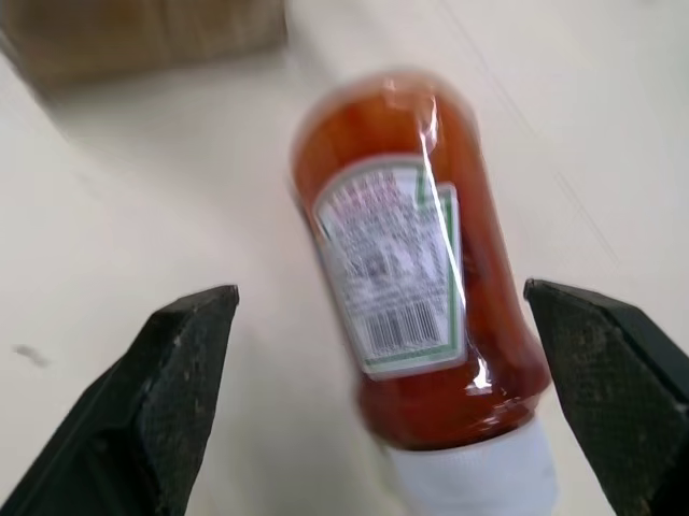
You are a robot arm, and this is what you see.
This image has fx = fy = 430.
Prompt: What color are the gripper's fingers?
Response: Black

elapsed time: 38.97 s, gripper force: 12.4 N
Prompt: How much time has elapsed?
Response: 38.97 s

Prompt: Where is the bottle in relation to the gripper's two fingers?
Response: The bottle is between the two gripper fingers.

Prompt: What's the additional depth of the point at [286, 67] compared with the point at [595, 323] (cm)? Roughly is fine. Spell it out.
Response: thirteen centimetres

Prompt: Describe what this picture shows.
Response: A bottle of red sauce with a white cap and a back label lies on a pale surface between two dark gripper fingers, with part of a brown object at the top left.

